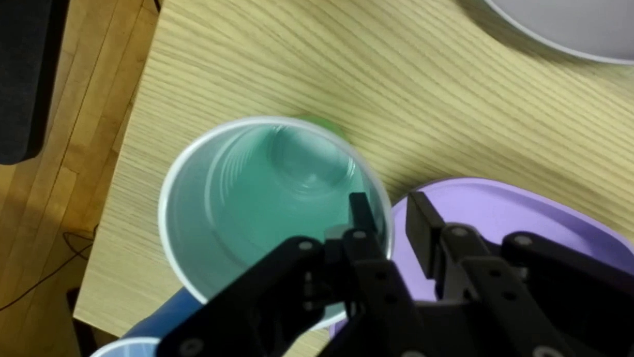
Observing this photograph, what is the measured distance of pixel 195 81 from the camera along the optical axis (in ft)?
0.82

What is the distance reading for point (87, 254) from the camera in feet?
3.91

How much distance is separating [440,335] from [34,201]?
1392mm

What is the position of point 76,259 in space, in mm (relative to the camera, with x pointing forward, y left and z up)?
(1203, 760, -258)

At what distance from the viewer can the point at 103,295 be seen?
1.028 feet

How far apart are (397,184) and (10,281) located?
4.929 feet

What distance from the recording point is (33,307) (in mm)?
1282

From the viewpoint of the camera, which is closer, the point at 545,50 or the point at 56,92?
the point at 545,50

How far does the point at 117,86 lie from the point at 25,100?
0.87 meters

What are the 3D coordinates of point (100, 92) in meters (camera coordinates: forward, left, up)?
(1.030, 0.588, 0.233)

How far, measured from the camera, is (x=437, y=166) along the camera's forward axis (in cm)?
25.1

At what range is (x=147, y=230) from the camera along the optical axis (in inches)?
11.43

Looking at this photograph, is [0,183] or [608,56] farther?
[0,183]

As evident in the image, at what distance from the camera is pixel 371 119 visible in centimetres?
24.7

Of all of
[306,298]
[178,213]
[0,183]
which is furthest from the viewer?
[0,183]

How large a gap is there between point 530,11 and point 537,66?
0.109 feet

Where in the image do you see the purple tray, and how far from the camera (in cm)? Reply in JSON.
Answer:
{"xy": [502, 212], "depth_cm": 25.1}

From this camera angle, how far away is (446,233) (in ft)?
0.41
